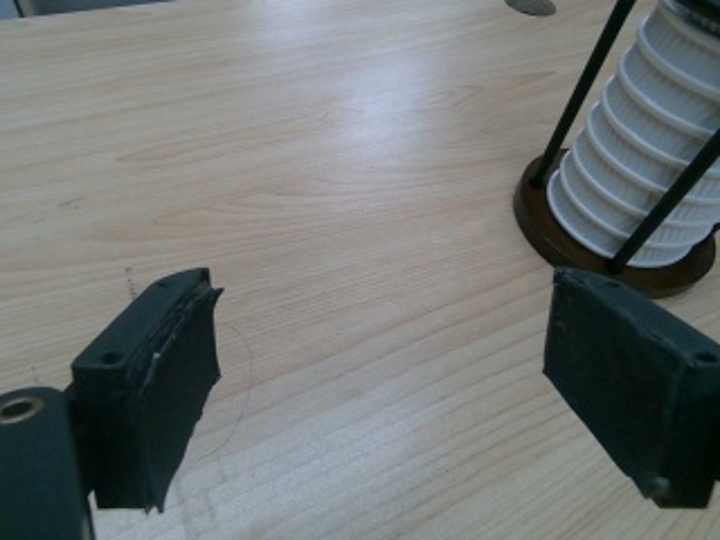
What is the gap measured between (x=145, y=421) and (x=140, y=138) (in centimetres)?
25.7

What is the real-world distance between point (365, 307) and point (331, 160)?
104mm

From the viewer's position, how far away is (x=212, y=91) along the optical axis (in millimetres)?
319

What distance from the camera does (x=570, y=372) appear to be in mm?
98

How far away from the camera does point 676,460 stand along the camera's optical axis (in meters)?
0.074

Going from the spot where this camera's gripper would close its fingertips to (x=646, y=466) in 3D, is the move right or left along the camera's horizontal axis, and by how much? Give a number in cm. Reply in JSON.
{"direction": "right", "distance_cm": 4.1}

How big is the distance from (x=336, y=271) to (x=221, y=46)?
0.219 m

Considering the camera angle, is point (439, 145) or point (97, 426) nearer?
point (97, 426)

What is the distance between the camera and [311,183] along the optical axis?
0.276 m

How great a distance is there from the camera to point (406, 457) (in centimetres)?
19.1

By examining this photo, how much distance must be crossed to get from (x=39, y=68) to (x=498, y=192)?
30.9cm

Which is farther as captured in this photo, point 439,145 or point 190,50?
point 190,50

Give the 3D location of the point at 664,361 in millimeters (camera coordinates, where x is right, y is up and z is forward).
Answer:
(44, -13, 73)

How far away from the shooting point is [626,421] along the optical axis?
3.23 inches

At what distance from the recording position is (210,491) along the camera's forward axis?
17.3 centimetres

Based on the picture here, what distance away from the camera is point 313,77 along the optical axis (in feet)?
1.125

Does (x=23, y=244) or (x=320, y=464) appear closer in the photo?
(x=320, y=464)

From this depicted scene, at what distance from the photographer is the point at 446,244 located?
26.2cm

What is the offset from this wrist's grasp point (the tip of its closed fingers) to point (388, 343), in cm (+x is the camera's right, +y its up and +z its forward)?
(0.9, -2.5, 10.7)

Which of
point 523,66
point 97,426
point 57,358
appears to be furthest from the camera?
point 523,66

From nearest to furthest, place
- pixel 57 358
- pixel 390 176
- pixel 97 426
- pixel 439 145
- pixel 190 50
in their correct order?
pixel 97 426, pixel 57 358, pixel 390 176, pixel 439 145, pixel 190 50

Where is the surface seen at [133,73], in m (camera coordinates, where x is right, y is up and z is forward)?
(-0.153, 0.134, 0.321)

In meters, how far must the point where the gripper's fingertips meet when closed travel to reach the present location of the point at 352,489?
0.100

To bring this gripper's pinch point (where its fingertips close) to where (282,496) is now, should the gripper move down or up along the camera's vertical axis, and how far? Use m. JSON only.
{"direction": "down", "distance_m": 0.075}

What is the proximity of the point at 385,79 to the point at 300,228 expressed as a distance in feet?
0.517

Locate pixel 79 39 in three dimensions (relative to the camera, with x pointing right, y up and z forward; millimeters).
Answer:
(-202, 166, 338)

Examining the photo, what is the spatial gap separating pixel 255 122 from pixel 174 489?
21.7 centimetres
